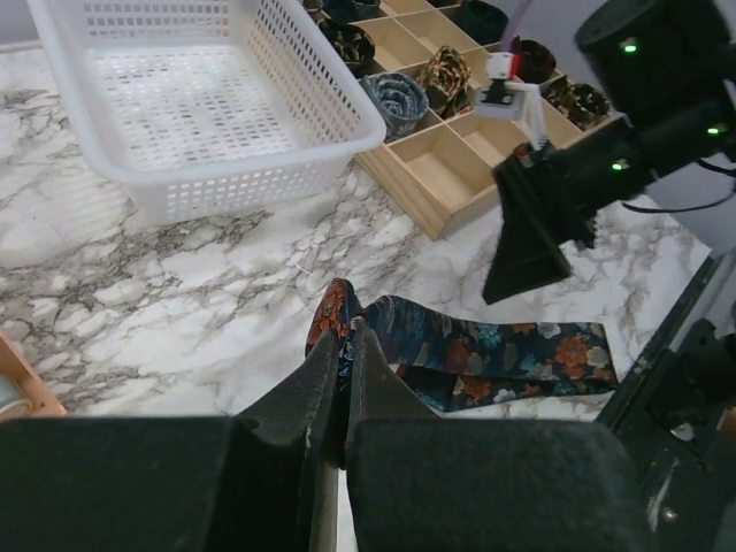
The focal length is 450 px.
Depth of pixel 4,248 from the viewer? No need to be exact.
Pixel 4,248 sits about 38 cm away.
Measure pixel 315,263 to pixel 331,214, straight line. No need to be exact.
The distance is about 7 cm.
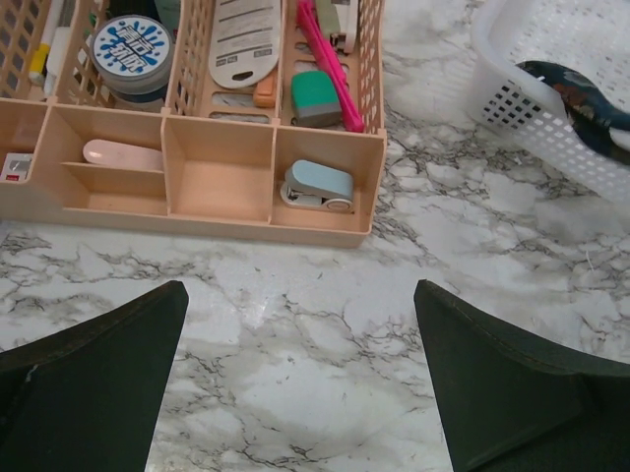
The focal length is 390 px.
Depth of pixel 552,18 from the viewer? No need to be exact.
Pixel 552,18 sits about 46 cm away.
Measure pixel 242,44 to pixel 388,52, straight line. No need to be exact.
The distance is about 16 cm.
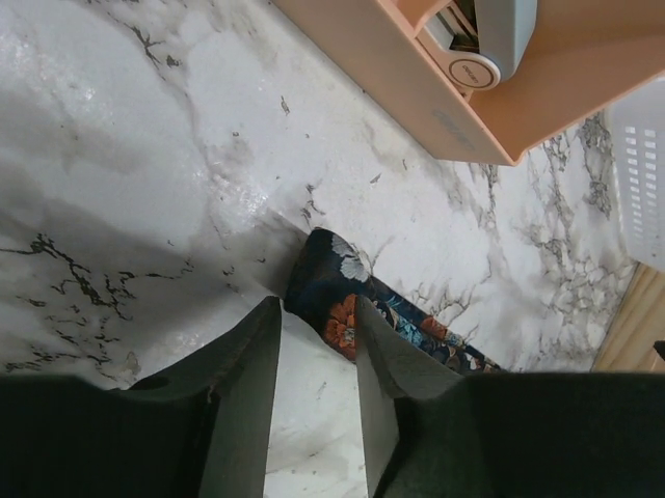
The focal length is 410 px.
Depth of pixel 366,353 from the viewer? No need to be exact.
Pixel 366,353 sits about 10 cm away.
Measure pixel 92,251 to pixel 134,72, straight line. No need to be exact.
The distance is about 5 cm.
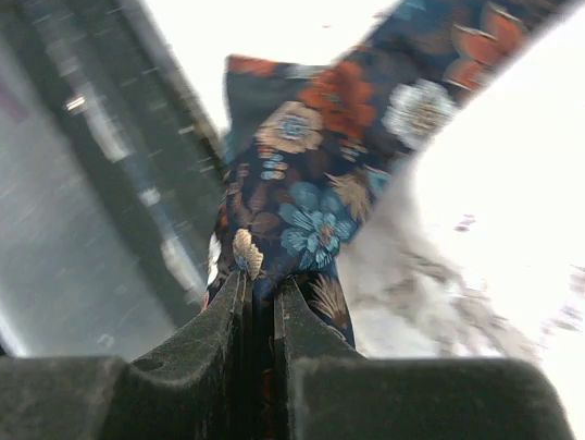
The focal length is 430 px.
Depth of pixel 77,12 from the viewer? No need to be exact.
Pixel 77,12 sits about 26 cm away.
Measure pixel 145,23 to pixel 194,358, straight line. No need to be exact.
The distance is about 21 cm.
